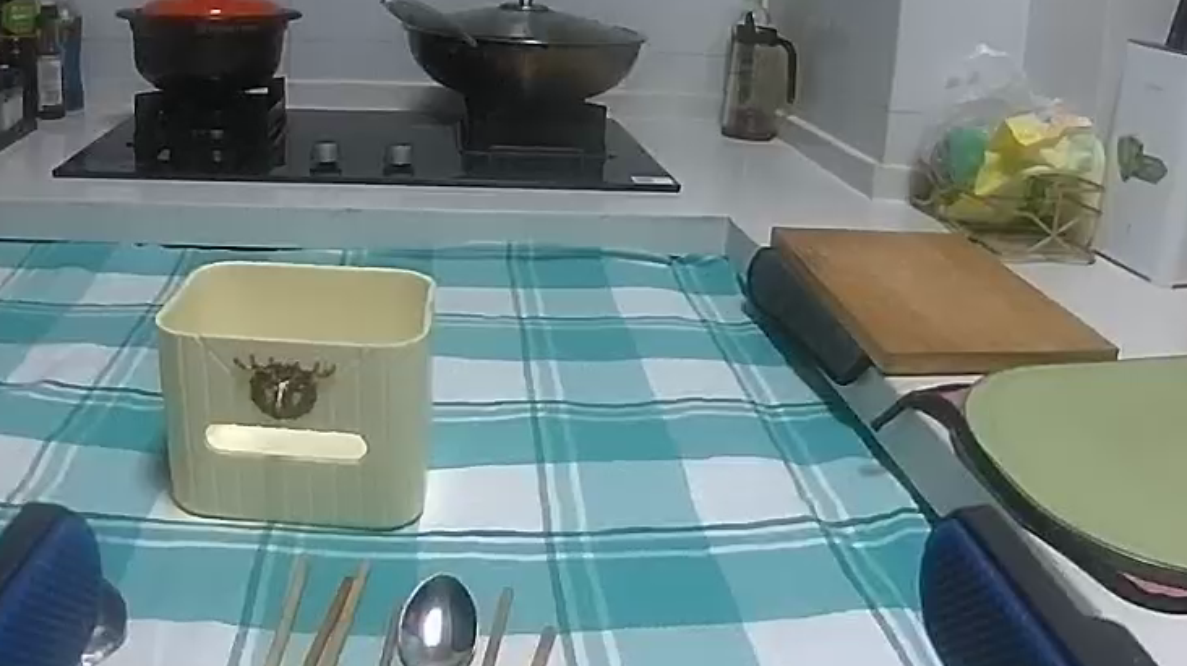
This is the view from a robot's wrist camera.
Tell me the width of the cream ribbed plastic utensil box in the real world. A rough figure will do. around 158 millimeters
Looking at this photo, is the cream ribbed plastic utensil box or the wooden board at (931, 303) farther from where the picture was taken? the wooden board
Could you work out the distance between the wooden board at (931, 303) and the cream ribbed plastic utensil box at (292, 368)? A rough figure will do. around 522 millimeters
